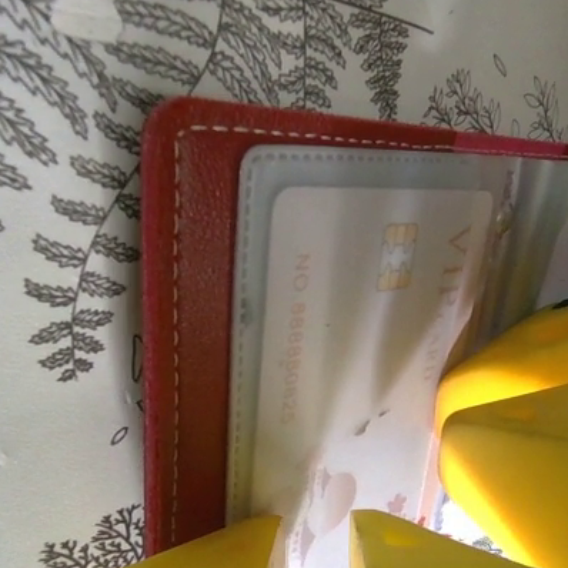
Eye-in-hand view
gap fingertips the white credit card (millimetres): 47
wrist frame vert delta from the tool axis to the red card holder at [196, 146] (millimetres; use signs: + is up): 63
the red card holder lateral offset from the jaws (millimetres; positive means left): 15
